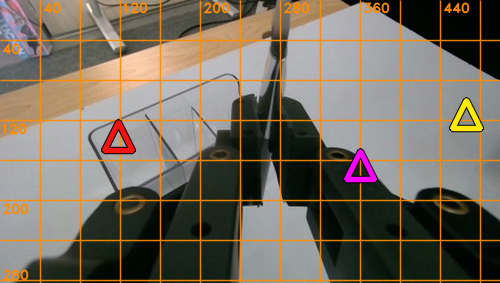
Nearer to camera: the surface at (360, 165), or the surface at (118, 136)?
Closer: the surface at (360, 165)
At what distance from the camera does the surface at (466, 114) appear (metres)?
Roughly 0.394 metres from the viewpoint.
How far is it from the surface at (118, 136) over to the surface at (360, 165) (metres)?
0.183 metres
